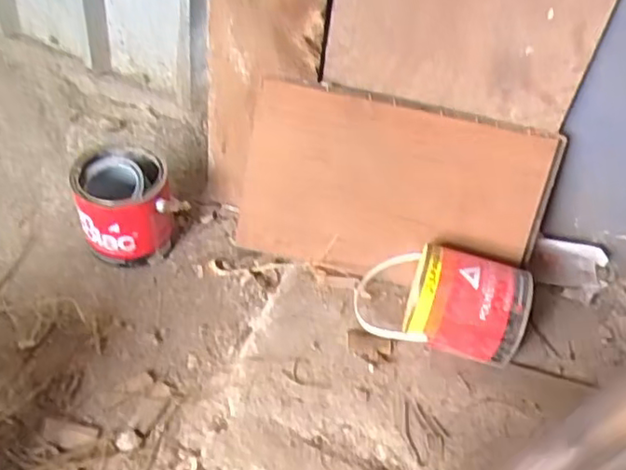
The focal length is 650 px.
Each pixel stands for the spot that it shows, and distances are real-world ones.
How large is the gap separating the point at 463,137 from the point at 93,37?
839 mm

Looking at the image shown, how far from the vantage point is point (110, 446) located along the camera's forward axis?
890 millimetres

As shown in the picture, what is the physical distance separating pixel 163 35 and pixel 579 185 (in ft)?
2.768

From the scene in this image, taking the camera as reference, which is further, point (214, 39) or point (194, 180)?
point (194, 180)

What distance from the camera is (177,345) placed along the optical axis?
101.6cm

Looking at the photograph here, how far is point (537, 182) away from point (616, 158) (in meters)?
0.152

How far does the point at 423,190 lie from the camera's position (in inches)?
41.01

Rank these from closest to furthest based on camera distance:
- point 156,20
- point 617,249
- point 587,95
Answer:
point 587,95
point 617,249
point 156,20

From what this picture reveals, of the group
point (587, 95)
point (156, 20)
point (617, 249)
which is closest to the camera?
point (587, 95)

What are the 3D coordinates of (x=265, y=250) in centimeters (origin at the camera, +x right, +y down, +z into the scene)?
(-7.9, 2.6, 108.9)

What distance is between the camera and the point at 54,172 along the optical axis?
1237 millimetres

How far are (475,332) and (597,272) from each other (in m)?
0.363

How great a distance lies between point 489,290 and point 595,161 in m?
0.318

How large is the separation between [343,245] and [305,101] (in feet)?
0.798

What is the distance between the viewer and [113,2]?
1317 millimetres

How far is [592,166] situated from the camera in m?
1.063

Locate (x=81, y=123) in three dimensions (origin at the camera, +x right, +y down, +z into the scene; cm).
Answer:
(-47.1, -22.6, 132.6)

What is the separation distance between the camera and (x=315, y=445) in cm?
90.9

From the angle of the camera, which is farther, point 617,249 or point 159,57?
point 159,57

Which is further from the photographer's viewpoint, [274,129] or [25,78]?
[25,78]

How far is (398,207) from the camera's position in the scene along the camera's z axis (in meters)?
1.052

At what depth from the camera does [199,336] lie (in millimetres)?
1028

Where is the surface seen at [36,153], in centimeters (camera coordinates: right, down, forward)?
(-53.5, -15.8, 126.2)
